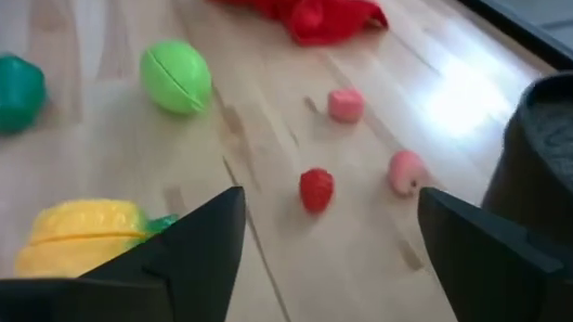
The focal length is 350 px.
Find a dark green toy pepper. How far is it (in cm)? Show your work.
Location: (2, 79)
Opposite edges: (4, 55), (4, 133)
Size in pixels = 133 - 55 = 78 px
Physical size ≈ 5.4 cm
Depth = focal length × physical size / size in pixels = 350 × 5.4 / 78 = 24.2 cm
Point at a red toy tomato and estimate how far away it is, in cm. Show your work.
Location: (315, 179)
Opposite edges: (316, 168), (316, 213)
Size in pixels = 213 - 168 = 45 px
Physical size ≈ 2.8 cm
Depth = focal length × physical size / size in pixels = 350 × 2.8 / 45 = 21.8 cm
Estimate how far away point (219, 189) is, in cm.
23.4
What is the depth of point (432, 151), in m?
0.277
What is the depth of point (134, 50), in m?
0.328
